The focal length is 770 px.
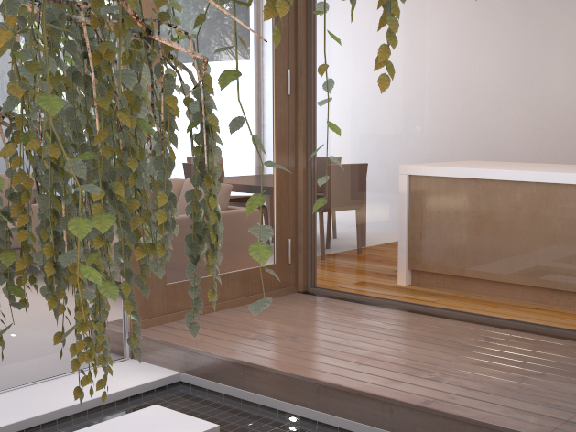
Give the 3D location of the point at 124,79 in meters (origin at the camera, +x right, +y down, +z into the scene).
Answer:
(-0.22, -0.19, 1.17)

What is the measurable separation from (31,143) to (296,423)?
8.25 feet

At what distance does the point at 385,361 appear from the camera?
3.37 meters

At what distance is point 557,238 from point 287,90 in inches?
74.4

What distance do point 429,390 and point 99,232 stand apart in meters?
2.05

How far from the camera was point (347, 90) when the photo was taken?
450 cm

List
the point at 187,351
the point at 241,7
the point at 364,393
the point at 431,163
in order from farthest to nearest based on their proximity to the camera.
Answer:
the point at 241,7, the point at 431,163, the point at 187,351, the point at 364,393

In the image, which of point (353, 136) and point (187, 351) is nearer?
point (187, 351)

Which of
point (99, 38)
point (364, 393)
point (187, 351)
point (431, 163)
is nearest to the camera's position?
point (99, 38)

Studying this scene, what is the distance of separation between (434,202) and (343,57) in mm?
1036

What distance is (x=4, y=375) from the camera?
3765 mm

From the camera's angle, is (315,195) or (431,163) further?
(315,195)

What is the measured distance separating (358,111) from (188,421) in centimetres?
199

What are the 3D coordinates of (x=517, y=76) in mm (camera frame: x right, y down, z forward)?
(1085, -691, 3653)

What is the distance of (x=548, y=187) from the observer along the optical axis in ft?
11.7

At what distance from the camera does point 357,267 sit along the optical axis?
4.55 m

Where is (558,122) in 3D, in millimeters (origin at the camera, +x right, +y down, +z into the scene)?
(1249, -453, 3507)

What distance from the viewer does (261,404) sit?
347 cm

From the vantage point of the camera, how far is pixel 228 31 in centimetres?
437

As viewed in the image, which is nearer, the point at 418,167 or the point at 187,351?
the point at 187,351

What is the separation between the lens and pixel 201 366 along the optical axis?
12.3 ft

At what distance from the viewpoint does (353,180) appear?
178 inches

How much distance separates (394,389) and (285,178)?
1974 millimetres
